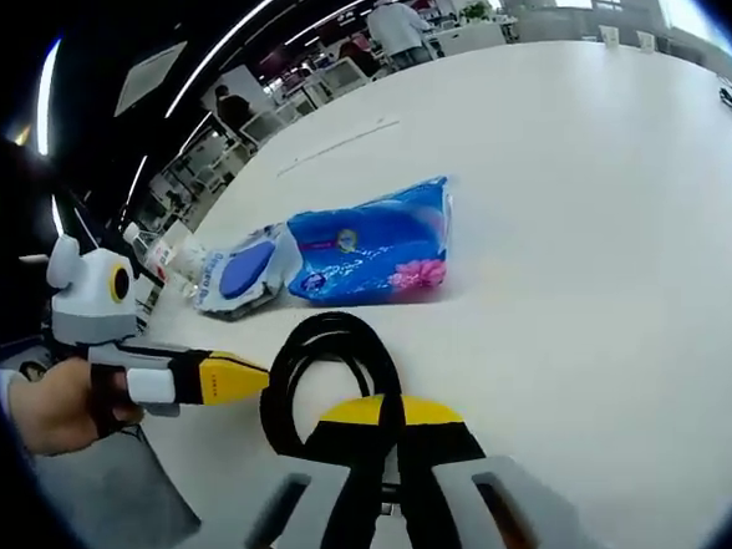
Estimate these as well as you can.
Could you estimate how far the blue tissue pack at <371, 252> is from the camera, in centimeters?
Around 19.6 centimeters.
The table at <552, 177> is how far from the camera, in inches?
6.2 inches, roughly.
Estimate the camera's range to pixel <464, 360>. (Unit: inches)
4.8 inches or so.
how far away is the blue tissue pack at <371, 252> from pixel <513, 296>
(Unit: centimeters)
Just about 10.7 centimeters.
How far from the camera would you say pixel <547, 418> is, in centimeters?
It's roughly 8.4 centimeters from the lens.
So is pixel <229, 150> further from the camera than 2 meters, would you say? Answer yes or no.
Yes.
